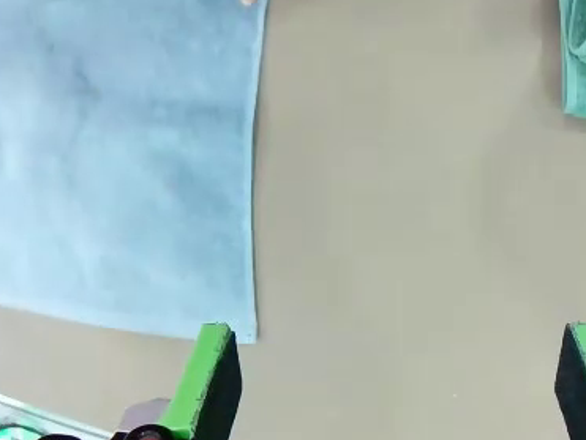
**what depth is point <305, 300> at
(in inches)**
18.5in

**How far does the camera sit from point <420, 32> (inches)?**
16.4in

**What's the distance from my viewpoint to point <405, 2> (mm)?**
416mm

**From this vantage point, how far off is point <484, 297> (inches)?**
17.0in

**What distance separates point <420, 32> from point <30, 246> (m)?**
0.422m

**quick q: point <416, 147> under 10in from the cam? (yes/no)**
no

